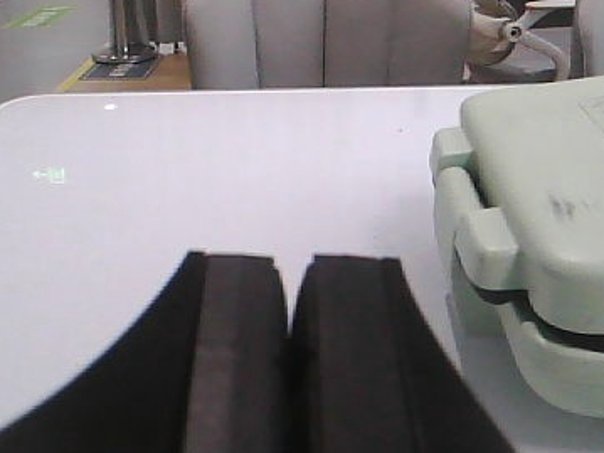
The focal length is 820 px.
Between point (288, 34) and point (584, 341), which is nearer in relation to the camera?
point (584, 341)

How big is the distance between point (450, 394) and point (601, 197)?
333mm

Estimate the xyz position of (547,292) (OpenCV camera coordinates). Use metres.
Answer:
(0.105, 0.027, 0.360)

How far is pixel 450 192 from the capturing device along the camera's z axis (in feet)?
1.555

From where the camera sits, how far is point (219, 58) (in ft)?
4.490

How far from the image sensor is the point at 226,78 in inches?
54.64

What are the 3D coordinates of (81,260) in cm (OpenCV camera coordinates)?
(-15.1, 2.2, 57.0)

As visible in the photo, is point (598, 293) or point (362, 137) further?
point (362, 137)

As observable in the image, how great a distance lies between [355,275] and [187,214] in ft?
1.752

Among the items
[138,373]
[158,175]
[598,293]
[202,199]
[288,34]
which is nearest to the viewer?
[138,373]

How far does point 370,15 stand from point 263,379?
138.0cm

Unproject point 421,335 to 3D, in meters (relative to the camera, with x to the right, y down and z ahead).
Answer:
(0.014, 0.013, 0.099)

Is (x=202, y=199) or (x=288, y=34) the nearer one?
(x=202, y=199)

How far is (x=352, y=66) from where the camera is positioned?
56.99 inches

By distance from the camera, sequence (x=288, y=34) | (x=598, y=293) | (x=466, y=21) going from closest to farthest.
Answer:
(x=598, y=293), (x=466, y=21), (x=288, y=34)

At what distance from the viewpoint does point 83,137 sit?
799 mm

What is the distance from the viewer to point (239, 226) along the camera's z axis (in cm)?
61.6

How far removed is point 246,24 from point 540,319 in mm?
1109

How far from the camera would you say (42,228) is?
2.026ft

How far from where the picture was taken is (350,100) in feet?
2.923

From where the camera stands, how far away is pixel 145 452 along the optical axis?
0.074m

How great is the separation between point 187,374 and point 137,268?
0.480 metres

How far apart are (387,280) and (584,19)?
123.9cm
